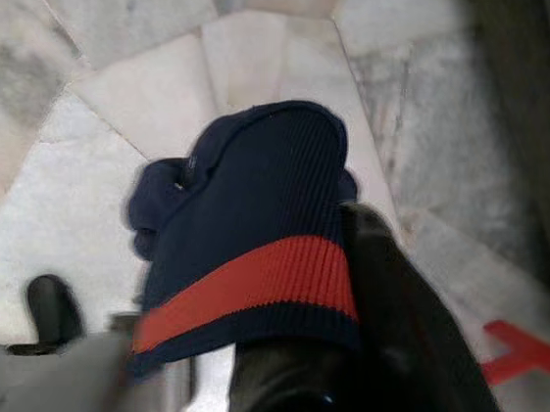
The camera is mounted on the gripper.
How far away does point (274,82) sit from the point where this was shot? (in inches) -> 27.5 inches
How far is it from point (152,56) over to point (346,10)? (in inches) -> 14.1 inches
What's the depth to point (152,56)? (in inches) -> 26.5 inches
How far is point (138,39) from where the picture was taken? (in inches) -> 26.4 inches
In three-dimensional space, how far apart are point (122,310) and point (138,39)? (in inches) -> 18.1 inches
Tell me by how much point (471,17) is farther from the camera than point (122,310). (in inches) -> 5.1 inches
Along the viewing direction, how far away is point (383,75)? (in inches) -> 28.7 inches
